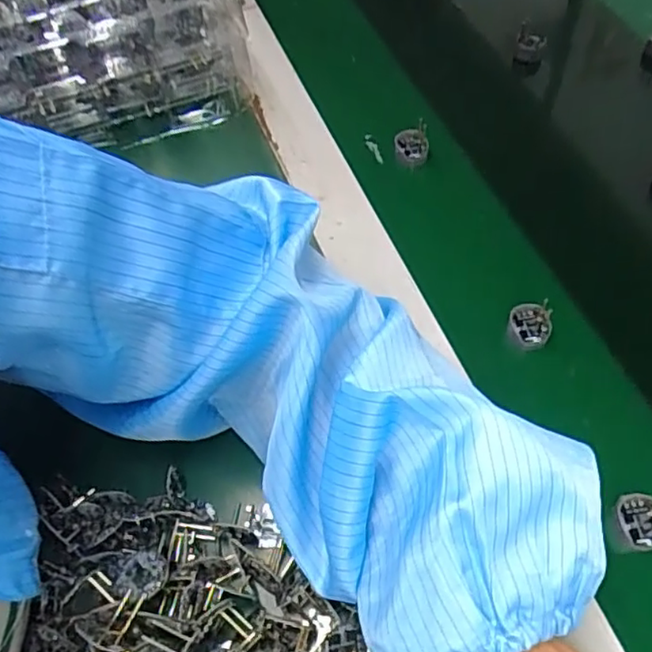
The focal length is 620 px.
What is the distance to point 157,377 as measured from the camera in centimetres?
31.4

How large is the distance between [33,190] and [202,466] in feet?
0.598

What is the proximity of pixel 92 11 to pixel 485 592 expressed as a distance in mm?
497

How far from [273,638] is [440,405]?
140 millimetres

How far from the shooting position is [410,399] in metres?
0.267

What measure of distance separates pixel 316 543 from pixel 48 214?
0.186 metres

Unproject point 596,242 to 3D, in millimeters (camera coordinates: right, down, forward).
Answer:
(452, -138, 1031)

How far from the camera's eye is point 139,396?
1.052 ft

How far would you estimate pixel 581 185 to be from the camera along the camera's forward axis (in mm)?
979

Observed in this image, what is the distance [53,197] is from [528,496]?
0.221 metres

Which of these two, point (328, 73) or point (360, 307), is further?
point (328, 73)

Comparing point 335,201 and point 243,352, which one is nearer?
point 243,352

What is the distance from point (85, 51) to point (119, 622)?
15.90 inches

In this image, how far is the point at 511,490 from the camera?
0.244 metres

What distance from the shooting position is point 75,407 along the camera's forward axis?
34.9 cm

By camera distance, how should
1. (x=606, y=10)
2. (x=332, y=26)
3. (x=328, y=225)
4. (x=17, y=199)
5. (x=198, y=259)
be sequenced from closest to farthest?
(x=17, y=199) → (x=198, y=259) → (x=328, y=225) → (x=606, y=10) → (x=332, y=26)

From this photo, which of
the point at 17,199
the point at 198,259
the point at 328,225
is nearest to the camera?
the point at 17,199

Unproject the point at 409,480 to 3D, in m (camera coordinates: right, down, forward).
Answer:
(0.038, 0.070, 0.275)

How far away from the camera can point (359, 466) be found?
300mm

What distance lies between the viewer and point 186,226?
0.980ft

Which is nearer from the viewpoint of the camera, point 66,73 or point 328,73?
point 66,73

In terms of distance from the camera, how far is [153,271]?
0.288 metres

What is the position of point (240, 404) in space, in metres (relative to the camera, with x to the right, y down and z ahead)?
(-0.048, 0.045, 0.353)
